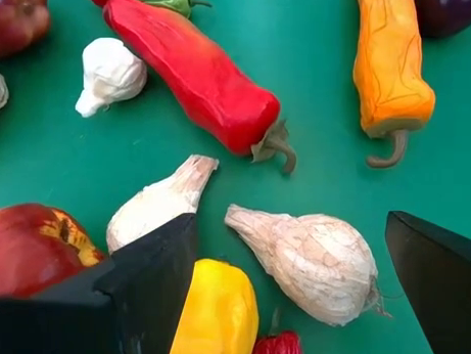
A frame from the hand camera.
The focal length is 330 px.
> For someone standing in front of the camera and facing it, is the white garlic bulb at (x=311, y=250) to their right or left?
left
> Would the white garlic bulb appear on the right or left if this photo were shown unmirrored?
right
> Taking the top-left corner as the origin, which would have the minimum y pixel coordinate, the white garlic bulb or the red chili at (x=229, y=105)?
the red chili
